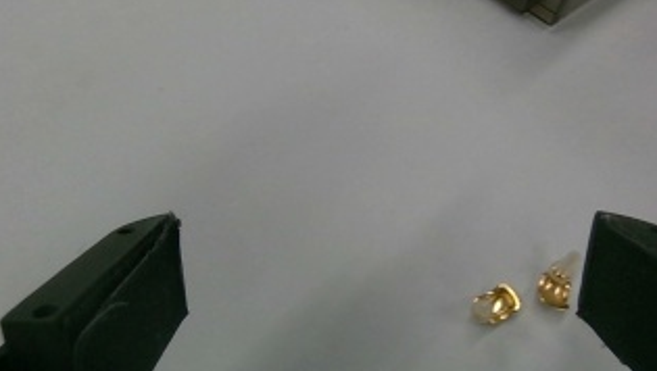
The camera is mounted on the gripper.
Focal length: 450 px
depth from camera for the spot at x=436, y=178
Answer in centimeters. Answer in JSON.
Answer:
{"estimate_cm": 16.4}
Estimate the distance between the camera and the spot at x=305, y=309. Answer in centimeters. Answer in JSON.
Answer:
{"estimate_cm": 14.1}
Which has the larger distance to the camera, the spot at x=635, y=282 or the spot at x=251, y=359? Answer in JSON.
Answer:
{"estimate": "spot at x=251, y=359"}
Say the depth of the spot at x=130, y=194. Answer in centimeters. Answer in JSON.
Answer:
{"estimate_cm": 16.6}
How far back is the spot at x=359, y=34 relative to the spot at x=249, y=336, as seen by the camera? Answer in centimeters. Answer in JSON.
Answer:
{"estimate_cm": 6.7}
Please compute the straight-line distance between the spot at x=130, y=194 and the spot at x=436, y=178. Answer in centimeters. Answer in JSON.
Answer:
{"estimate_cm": 11.1}
